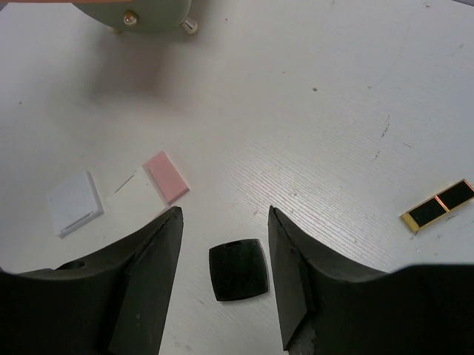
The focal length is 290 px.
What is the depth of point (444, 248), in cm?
31.9
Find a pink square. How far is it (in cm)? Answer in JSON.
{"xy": [172, 185], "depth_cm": 40.5}
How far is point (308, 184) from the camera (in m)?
0.374
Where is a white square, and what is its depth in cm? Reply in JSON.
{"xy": [75, 205], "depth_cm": 42.7}
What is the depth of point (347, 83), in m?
0.406
